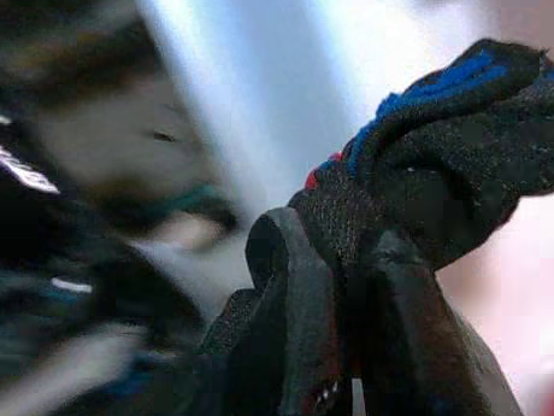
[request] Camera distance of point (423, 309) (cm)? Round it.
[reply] About 6cm.
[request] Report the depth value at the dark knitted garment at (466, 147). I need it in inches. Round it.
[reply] About 4in.
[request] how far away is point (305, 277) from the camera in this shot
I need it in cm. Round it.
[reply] About 7cm.
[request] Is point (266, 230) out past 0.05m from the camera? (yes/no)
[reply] Yes.
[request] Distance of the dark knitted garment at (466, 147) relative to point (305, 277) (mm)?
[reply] About 55mm.
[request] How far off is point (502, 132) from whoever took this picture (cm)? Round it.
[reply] About 10cm.
